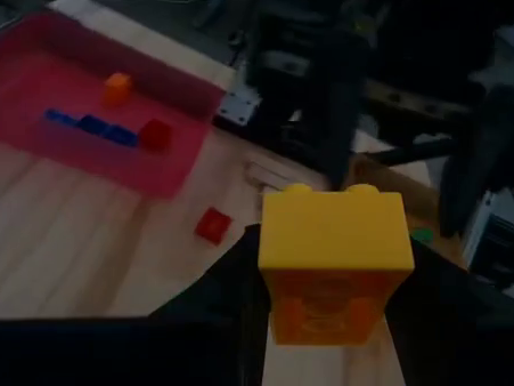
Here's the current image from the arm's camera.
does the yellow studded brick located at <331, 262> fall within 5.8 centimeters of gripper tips Yep.
